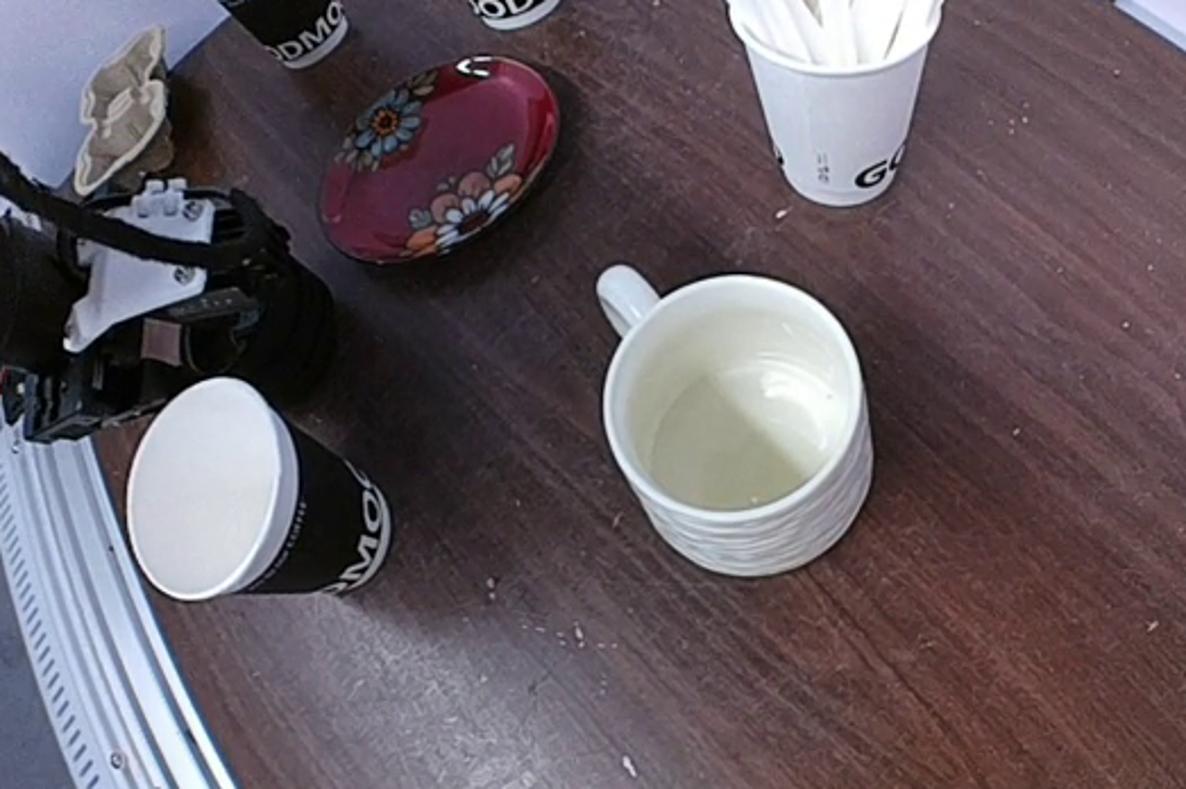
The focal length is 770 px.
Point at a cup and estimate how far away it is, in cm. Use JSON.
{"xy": [735, 409], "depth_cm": 32.2}
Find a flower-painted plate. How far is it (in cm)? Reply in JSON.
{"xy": [452, 146], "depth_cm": 42.5}
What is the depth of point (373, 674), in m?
0.34
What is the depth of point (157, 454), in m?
0.27
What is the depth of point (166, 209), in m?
0.22
